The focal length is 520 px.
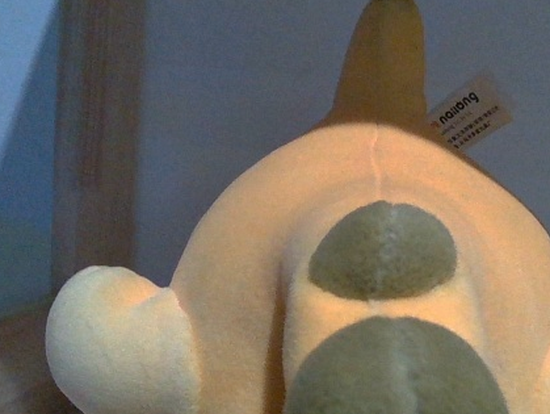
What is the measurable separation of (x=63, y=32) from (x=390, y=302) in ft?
1.081

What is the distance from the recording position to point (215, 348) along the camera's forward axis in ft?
0.368

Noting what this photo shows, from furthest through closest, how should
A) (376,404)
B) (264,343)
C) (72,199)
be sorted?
(72,199), (264,343), (376,404)

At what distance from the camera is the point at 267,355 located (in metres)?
0.103

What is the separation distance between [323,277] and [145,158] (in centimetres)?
34.8

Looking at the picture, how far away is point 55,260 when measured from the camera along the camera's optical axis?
34.7 centimetres

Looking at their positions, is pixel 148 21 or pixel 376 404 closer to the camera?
pixel 376 404

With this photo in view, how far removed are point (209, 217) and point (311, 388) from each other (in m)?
0.080

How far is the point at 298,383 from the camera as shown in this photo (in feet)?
0.195

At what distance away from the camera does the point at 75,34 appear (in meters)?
0.340

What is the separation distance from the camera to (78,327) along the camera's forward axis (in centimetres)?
12.6

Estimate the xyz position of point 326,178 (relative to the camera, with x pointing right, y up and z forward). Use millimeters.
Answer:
(12, 6, 119)

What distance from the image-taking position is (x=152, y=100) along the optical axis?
394 mm

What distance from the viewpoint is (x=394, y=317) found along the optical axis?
2.40 inches

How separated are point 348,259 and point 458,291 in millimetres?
15

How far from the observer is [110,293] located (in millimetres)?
131

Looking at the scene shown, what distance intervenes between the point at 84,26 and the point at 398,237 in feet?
1.077

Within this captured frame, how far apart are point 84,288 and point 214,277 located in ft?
0.121

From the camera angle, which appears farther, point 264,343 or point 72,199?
point 72,199

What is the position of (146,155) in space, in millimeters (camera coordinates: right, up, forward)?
(-93, 37, 399)

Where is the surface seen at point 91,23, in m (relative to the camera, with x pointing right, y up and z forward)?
(-0.113, 0.114, 0.348)

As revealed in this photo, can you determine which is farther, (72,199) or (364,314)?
(72,199)

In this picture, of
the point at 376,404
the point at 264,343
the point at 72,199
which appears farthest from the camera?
the point at 72,199
